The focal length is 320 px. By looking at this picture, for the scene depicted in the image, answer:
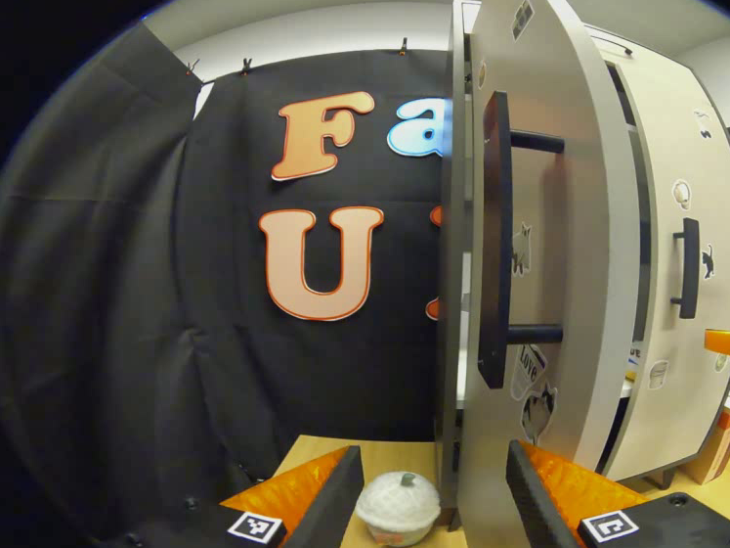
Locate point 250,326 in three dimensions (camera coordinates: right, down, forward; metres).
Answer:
(-0.320, 0.152, 0.811)

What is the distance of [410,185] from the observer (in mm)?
736

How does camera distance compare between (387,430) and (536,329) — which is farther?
(387,430)

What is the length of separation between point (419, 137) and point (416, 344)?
598 millimetres

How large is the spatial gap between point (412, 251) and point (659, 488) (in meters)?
0.896

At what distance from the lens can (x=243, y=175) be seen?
0.804m

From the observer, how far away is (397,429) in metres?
0.762

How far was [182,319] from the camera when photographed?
0.708 meters

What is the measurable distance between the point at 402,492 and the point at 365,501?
0.192 ft

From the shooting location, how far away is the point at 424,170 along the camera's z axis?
733 mm

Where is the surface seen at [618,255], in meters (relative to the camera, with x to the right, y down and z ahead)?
(0.088, -0.010, 0.084)

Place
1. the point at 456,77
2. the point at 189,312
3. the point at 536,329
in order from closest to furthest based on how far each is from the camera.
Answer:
the point at 536,329
the point at 456,77
the point at 189,312

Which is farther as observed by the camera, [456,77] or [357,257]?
[357,257]

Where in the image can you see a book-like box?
[724, 430]

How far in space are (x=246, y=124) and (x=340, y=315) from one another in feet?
2.346

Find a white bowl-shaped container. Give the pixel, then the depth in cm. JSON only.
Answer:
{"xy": [398, 507], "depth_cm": 31.5}

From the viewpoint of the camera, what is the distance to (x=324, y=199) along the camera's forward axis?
30.22 inches

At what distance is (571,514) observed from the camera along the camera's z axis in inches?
2.02

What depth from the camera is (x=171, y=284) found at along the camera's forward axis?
27.13 inches
